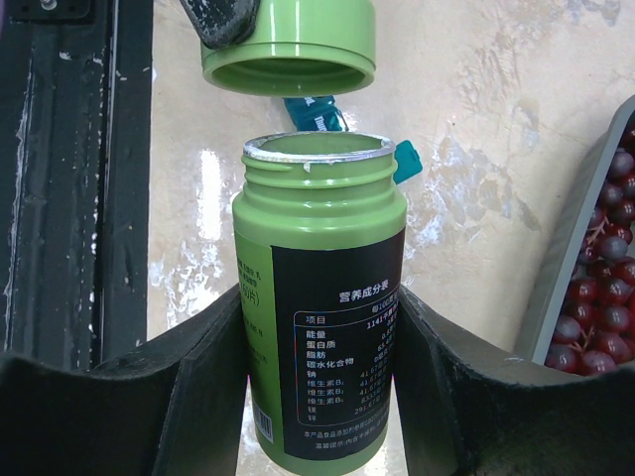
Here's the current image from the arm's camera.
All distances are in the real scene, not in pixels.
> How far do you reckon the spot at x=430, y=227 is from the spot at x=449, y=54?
0.174m.
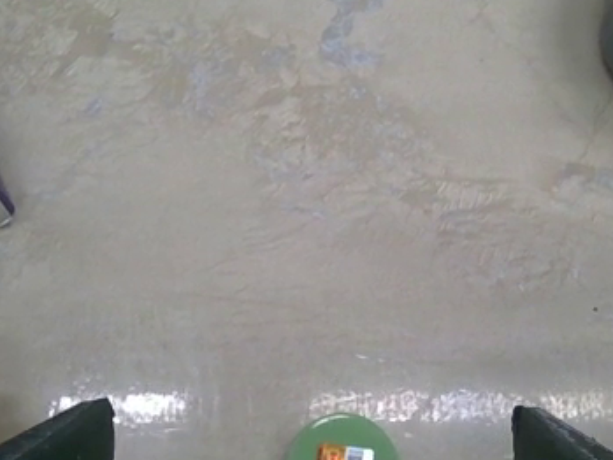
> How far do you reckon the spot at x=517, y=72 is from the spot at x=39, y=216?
0.261m.
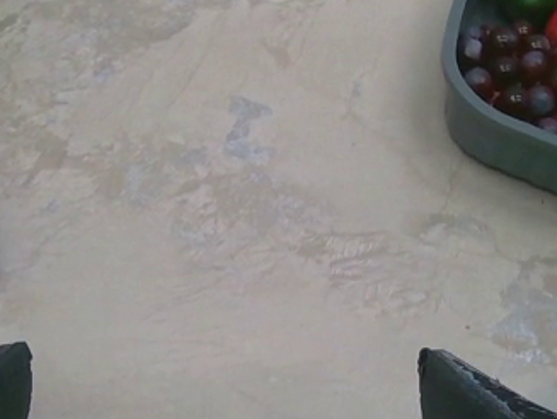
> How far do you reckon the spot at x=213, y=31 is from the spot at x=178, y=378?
0.282m.
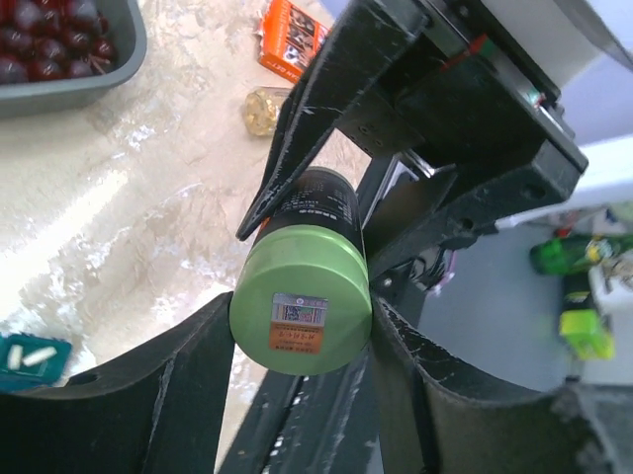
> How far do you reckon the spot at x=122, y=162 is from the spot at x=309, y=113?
0.261m.
